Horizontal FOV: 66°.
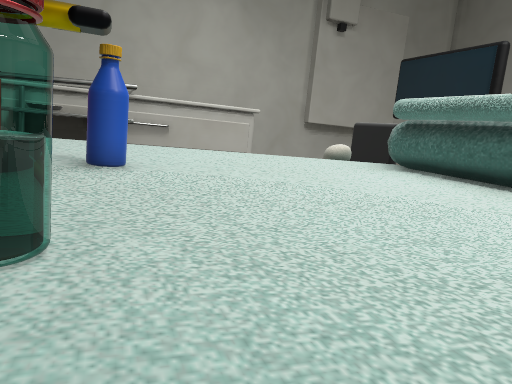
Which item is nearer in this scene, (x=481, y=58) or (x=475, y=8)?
(x=481, y=58)

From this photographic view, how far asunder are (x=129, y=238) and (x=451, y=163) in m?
0.958

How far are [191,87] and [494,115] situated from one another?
9.062 ft

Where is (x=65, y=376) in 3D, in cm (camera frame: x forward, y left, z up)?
(11.5, 5.5, -5.4)

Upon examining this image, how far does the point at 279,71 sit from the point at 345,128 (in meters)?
0.877

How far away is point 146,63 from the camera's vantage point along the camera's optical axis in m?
3.162

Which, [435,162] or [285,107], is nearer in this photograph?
[435,162]

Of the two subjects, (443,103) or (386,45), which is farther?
(386,45)

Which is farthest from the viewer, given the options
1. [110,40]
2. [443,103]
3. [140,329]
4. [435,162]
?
[110,40]

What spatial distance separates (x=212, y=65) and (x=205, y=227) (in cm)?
325.3

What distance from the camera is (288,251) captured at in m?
0.257

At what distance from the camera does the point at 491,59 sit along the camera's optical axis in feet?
7.460

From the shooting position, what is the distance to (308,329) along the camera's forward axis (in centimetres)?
15.7

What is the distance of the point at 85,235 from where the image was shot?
0.812 feet

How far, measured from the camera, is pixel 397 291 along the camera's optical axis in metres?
0.207

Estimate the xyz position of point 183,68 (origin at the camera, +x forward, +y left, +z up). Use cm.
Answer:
(326.6, 59.8, 101.8)

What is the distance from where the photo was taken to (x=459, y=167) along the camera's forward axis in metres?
0.993

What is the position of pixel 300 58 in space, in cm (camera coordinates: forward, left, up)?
(359.8, -40.4, 121.2)

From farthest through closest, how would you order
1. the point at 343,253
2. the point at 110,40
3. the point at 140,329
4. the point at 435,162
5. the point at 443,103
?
the point at 110,40 > the point at 435,162 > the point at 443,103 > the point at 343,253 > the point at 140,329

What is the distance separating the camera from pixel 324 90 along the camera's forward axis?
362.8 centimetres

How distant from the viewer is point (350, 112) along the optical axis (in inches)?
148.16

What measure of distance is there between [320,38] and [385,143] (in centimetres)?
178.8

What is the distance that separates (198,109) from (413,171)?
5.366 feet
